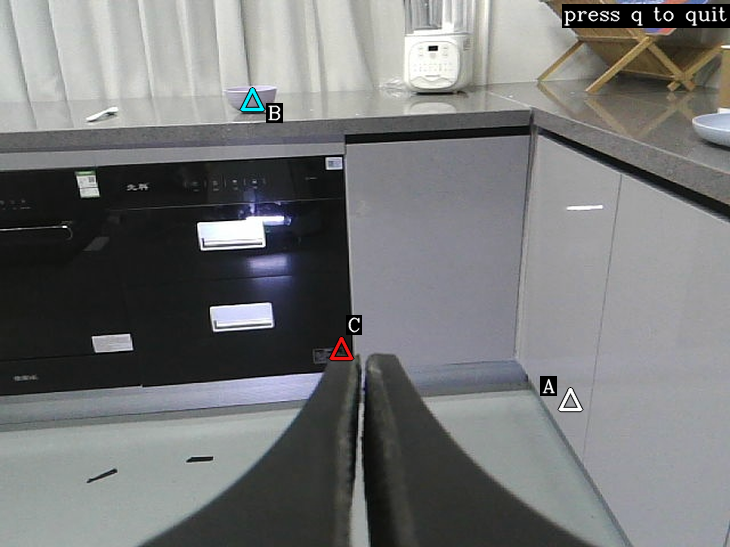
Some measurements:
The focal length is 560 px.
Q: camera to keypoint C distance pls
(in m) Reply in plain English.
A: Measured from the camera, keypoint C is 1.60m away.
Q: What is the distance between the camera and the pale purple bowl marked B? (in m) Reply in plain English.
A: The distance from the camera to the pale purple bowl marked B is 1.41m.
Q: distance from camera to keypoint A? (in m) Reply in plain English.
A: As far as I can tell, keypoint A is 1.26m from the camera.
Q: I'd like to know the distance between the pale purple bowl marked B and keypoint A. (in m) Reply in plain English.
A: The Euclidean distance from the pale purple bowl marked B to keypoint A measures 1.03m.
